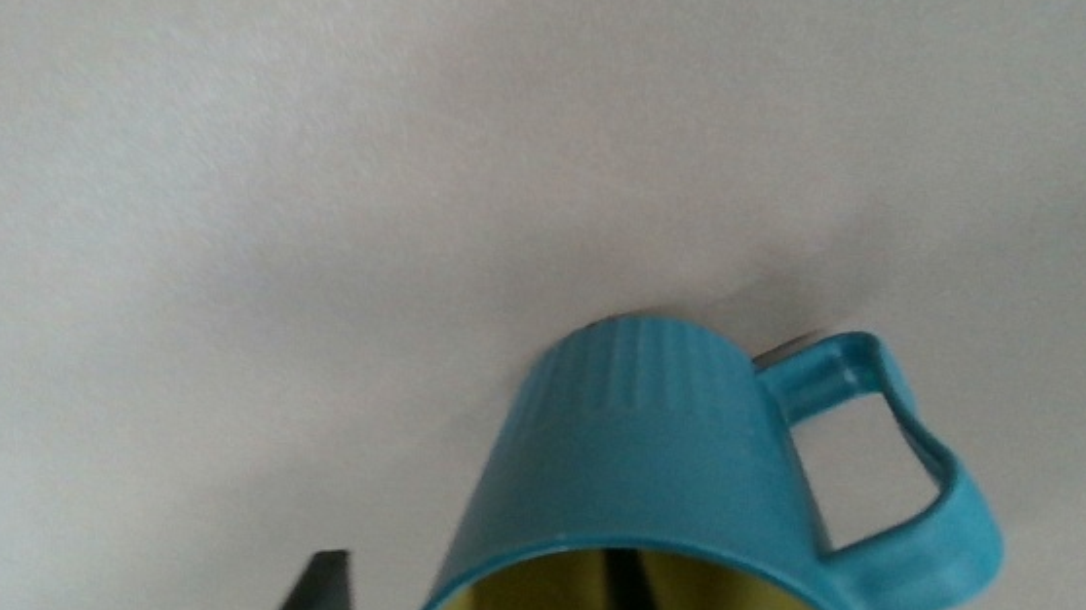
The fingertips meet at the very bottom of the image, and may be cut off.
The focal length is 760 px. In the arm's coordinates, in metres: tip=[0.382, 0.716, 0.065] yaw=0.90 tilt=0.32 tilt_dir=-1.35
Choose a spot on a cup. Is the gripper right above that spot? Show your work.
Cup: at (638, 445)
Where the gripper would land: (475, 583)
Offset right in the picture ≈ 0.033 m
Offset up in the picture ≈ 0.038 m
Picture right, in the arm's axes = (cos(yaw), sin(yaw)) = (cos(0.90), sin(0.90)) = (0.622, 0.783)
Picture up, in the arm's axes = (-sin(yaw), cos(yaw)) = (-0.783, 0.622)
Move = offset right * picture right + offset up * picture up = 0.033 * (0.622, 0.783) + 0.038 * (-0.783, 0.622) = (-0.009, 0.049) m
Goal = tip + move = (0.382, 0.716) + (-0.009, 0.049) = (0.373, 0.765) m
Length of the move = sqrt((-0.009)^2 + 0.049^2) = 0.050 m
Lined up (within 0.02 m)? 0.050 >= 0.02, so no
